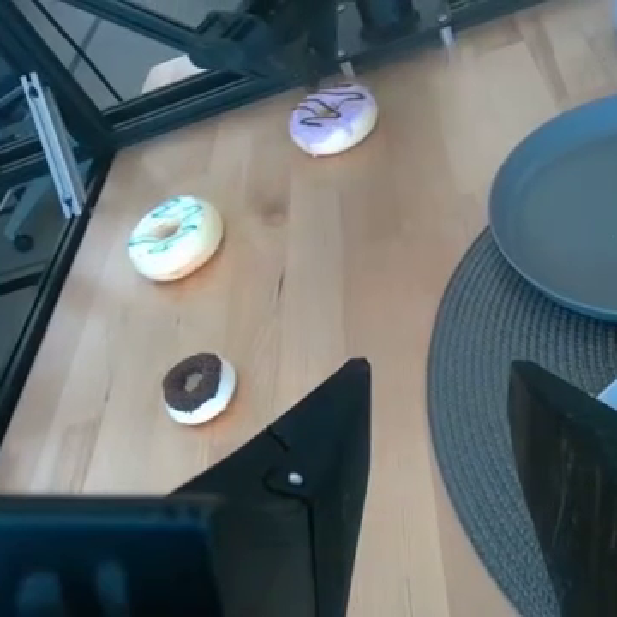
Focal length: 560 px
> In a selfie-style mirrored version of this photo, is the chocolate donut at (201, 379) on the left side?
No
> From the camera's view, is it untrue that the chocolate donut at (201, 379) is not to the right of the pink donut at (333, 119)?
No
> If you cropped rows off the bottom of the photo one at a time, which of the pink donut at (333, 119) or the chocolate donut at (201, 379) would disappear first?
The chocolate donut
